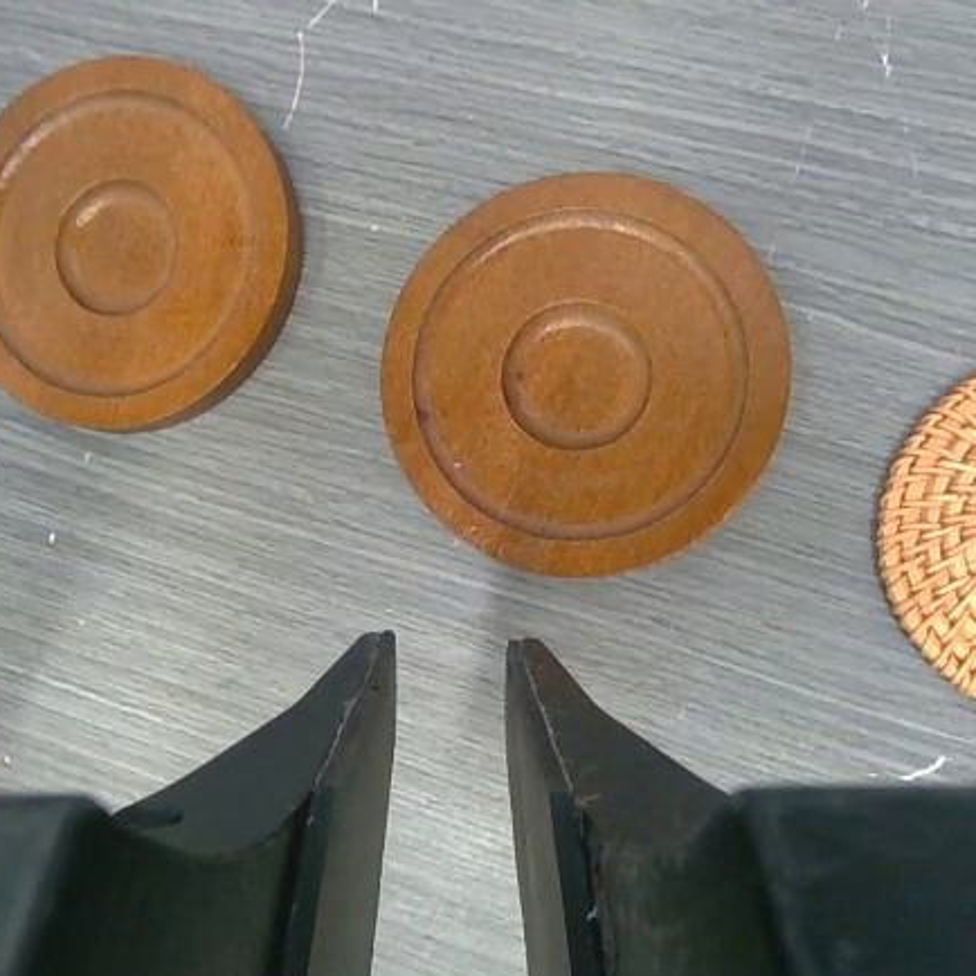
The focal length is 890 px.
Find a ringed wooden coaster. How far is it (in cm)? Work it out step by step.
Location: (590, 354)
Edges: (383, 375), (790, 375)
Span in the image = 790 - 383 = 407 px
Real span ~ 10.8 cm
Depth = focal length * real span / span in the image = 890 * 10.8 / 407 = 23.6 cm
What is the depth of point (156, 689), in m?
0.265
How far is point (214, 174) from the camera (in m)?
0.254
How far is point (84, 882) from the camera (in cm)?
3.7
